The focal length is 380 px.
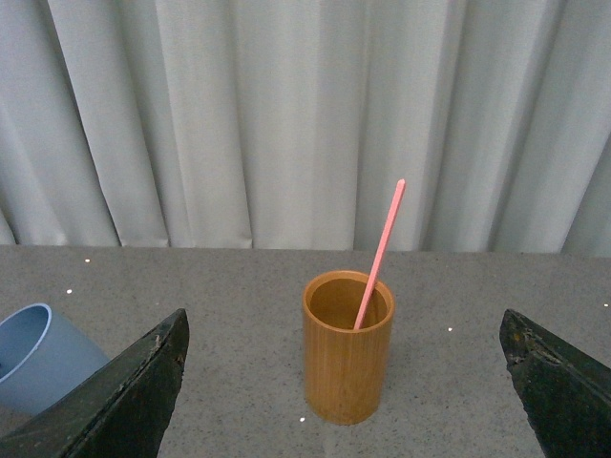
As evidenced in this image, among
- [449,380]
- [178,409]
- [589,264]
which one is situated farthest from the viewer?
[589,264]

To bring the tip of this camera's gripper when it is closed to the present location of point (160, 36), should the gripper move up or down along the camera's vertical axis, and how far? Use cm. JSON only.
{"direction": "up", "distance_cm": 26.1}

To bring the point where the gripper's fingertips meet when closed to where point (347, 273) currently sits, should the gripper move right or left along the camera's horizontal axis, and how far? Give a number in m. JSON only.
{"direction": "right", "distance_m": 0.032}

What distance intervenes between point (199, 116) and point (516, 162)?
0.51 meters

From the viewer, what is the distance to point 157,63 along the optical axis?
0.51 m

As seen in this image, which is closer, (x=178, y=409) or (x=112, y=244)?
(x=178, y=409)

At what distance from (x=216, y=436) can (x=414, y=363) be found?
0.746ft

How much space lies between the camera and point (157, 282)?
0.56m

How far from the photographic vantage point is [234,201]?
59.4 centimetres

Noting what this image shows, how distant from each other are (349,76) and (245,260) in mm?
313

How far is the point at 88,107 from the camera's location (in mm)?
502

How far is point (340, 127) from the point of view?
0.53 meters

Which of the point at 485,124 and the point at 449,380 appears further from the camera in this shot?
the point at 485,124

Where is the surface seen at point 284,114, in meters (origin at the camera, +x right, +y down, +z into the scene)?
(-0.029, -0.168, 0.534)

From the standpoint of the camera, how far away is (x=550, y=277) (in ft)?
1.87

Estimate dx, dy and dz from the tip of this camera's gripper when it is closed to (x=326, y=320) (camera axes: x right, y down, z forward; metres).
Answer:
(0.013, 0.066, 0.287)

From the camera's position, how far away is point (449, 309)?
0.51m

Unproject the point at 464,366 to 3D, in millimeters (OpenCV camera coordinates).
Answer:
(181, 152, 430)

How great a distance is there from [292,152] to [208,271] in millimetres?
221

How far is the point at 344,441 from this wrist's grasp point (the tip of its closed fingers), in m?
0.31

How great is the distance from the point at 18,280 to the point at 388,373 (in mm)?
552

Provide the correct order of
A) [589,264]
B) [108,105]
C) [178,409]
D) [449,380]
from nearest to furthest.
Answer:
1. [178,409]
2. [449,380]
3. [108,105]
4. [589,264]

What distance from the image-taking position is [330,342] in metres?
0.31

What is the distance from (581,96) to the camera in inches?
20.60

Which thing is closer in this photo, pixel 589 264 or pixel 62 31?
pixel 62 31

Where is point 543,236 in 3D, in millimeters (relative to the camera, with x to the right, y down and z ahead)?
(398, 4, 631)

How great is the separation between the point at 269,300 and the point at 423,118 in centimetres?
33.2
